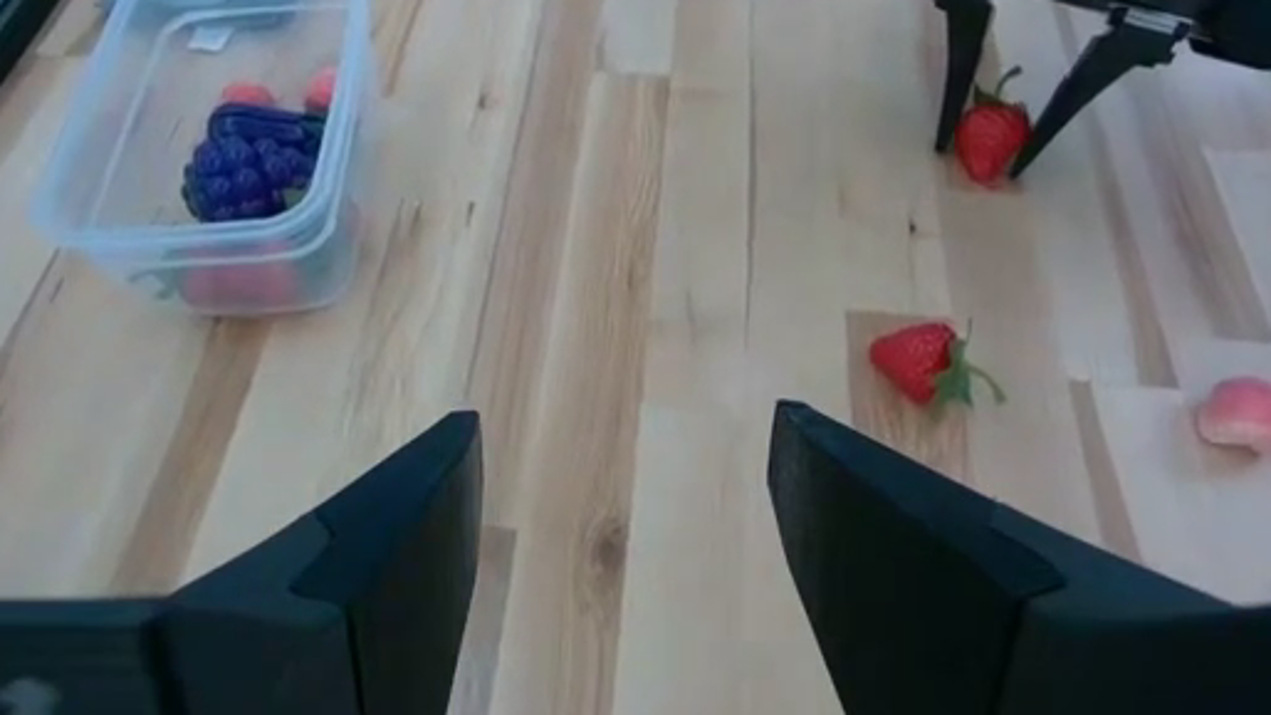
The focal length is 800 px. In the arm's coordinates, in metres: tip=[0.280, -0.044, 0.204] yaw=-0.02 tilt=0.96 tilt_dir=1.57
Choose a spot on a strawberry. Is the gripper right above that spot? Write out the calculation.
Strawberry: at (913, 364)
Spot straight below the gripper: (596, 703)
Gap right in the picture ≈ 0.132 m
Gap up in the picture ≈ 0.118 m
Picture right, in the arm's axes = (cos(yaw), sin(yaw)) = (cos(-0.02), sin(-0.02)) = (1.000, -0.020)
Picture up, in the arm's axes = (-sin(yaw), cos(yaw)) = (0.020, 1.000)
Move = gap right × picture right + gap up × picture up = 0.132 × (1.000, -0.020) + 0.118 × (0.020, 1.000) = (0.134, 0.115) m
New position = tip + move = (0.280, -0.044) + (0.134, 0.115) = (0.414, 0.071) m
Distance to move = √(0.134² + 0.115²) = 0.177 m
Lined up (within 0.02 m)? 0.177 ≥ 0.02, so no
